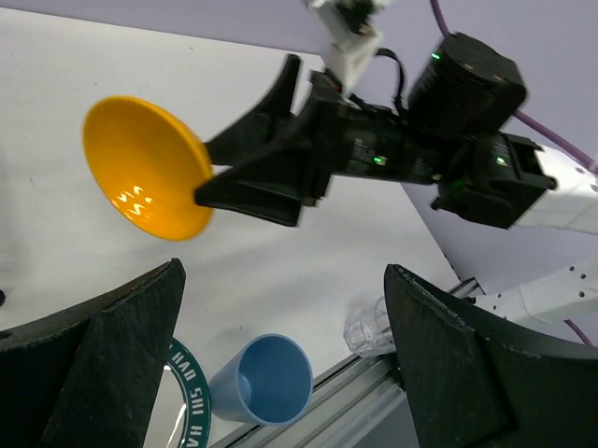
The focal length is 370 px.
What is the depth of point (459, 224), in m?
0.86
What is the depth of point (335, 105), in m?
0.23
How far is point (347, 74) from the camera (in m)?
0.25
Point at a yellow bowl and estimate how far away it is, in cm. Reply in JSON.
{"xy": [148, 162], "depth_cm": 31.0}
